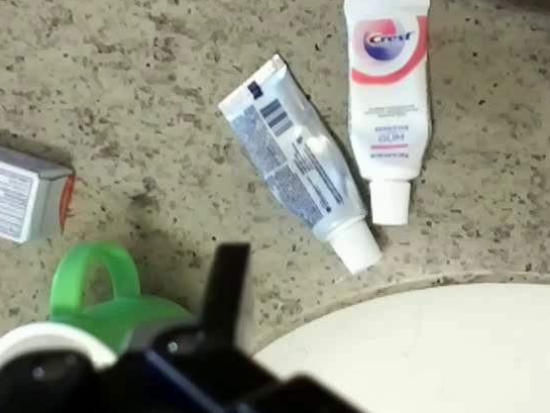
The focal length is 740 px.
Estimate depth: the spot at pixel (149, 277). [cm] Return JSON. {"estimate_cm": 36.1}
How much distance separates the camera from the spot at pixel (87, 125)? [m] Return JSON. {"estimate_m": 0.366}
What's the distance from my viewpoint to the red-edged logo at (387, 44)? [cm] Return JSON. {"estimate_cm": 31.7}
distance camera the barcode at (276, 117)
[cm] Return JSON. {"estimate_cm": 33.2}
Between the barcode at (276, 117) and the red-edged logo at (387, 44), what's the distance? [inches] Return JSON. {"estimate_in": 2.3}
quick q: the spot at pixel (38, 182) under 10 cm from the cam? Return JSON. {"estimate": false}
